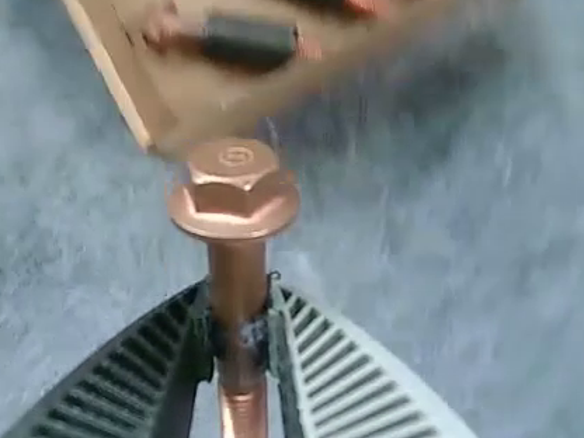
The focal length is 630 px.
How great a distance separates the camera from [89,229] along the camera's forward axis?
256 millimetres

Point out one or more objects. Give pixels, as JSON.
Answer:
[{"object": "bolt", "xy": [233, 200]}]

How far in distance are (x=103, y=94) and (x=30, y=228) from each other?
63 millimetres

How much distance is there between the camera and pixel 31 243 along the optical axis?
25.8cm

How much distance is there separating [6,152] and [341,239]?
0.472 ft

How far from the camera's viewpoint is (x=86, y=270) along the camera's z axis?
10.06 inches

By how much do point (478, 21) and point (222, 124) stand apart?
0.340 ft

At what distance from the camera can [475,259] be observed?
23.9 cm

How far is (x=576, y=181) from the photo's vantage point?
0.23 m

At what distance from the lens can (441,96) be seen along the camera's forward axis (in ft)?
0.79

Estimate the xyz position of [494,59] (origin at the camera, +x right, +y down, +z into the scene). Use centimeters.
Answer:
(7.5, -5.9, 23.8)

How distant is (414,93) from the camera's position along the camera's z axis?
0.24 meters

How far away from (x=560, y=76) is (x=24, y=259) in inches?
8.66

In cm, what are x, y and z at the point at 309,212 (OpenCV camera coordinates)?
(0.7, -0.2, 24.6)

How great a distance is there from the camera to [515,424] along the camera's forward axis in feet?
0.78
